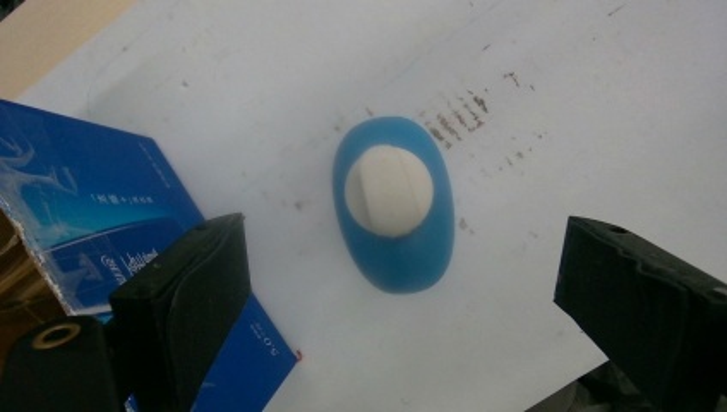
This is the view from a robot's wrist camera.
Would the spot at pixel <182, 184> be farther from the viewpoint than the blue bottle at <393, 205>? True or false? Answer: true
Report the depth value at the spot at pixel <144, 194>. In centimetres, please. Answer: 28 cm or so.
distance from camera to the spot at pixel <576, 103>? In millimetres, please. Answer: Around 311 mm.
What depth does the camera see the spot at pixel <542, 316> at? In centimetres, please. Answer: It's about 32 cm away.
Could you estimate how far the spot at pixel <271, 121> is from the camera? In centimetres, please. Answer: Estimated at 34 cm.
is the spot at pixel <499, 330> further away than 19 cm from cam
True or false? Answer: true
